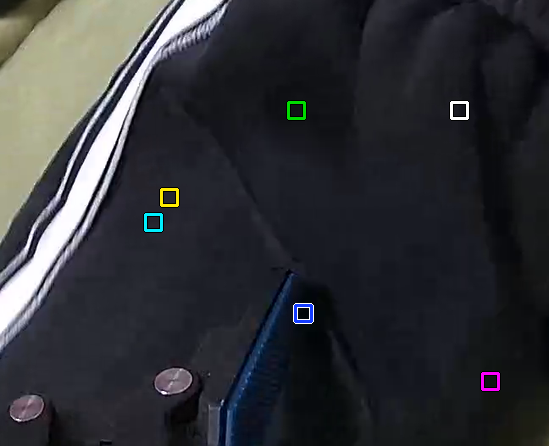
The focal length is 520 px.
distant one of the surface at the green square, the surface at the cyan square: surface at the cyan square
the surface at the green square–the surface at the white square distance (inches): 1.9
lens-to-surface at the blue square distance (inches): 4.7
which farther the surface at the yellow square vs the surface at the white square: surface at the yellow square
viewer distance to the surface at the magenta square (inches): 3.6
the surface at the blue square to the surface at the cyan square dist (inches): 3.3
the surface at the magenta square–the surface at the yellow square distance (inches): 4.9
